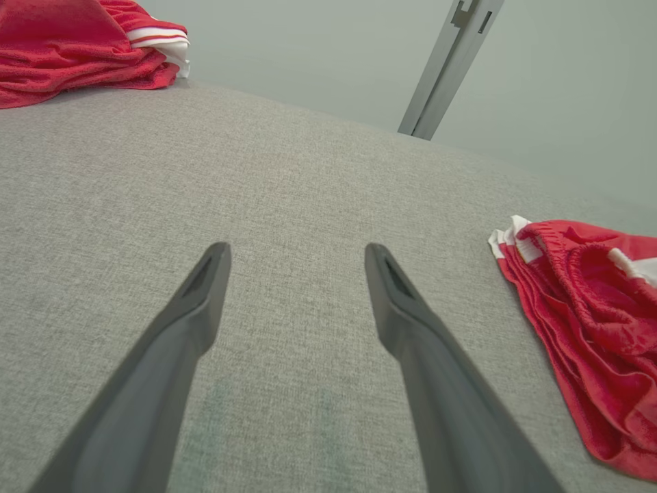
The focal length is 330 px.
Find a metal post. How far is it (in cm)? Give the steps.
Location: (445, 69)
Opposite edges: (430, 55), (466, 73)
Size in the image = sqrt((466 - 430)^2 + (73 - 55)^2) = 40 px
Physical size ≈ 7.7 cm
Distance from the camera = focal length * physical size / size in the image = 330 * 7.7 / 40 = 63.5 cm
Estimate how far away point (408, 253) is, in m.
0.224
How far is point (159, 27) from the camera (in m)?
0.330
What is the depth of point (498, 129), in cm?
66.6
